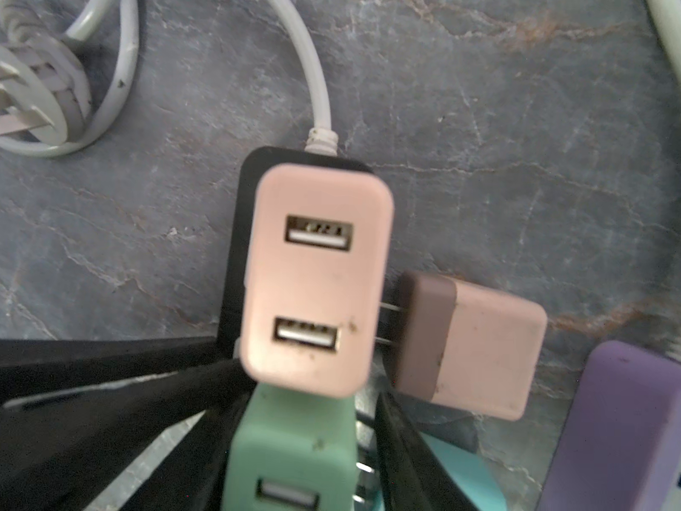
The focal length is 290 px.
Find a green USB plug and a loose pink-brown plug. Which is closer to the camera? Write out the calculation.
Green USB plug: pixel (293, 446), depth ≈ 6.0 cm
Loose pink-brown plug: pixel (470, 349), depth ≈ 9.8 cm
Comparison: 6.0 < 9.8
Answer: green USB plug
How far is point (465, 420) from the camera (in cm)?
12.6
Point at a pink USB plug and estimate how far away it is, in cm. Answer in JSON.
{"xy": [319, 274], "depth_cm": 5.3}
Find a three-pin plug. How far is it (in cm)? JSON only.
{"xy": [14, 101], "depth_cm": 11.5}
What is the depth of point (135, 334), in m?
0.142
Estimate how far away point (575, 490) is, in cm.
11.0
